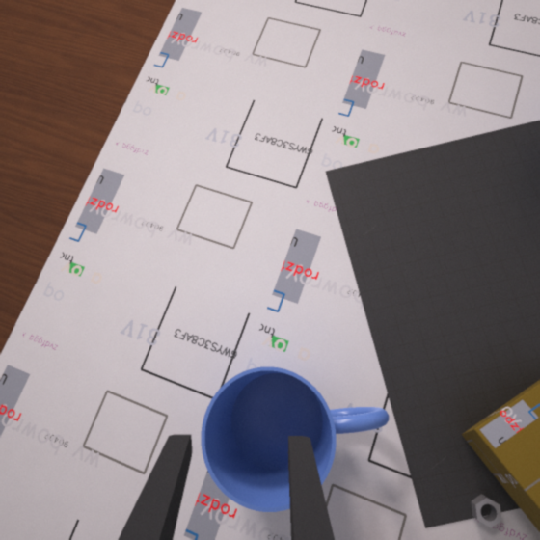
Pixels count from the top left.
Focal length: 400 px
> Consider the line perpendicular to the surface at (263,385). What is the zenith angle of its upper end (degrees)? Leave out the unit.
0
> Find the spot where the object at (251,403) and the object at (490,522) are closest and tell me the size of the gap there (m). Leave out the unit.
0.090
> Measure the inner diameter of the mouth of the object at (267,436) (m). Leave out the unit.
0.074
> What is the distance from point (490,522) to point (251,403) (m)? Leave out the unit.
0.181
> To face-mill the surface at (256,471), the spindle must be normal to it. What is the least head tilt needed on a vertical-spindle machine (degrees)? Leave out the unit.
88
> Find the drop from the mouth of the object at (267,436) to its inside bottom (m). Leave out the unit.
0.076
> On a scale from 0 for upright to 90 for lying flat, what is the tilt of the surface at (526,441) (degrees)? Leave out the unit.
75
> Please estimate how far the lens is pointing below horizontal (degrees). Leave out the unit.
75
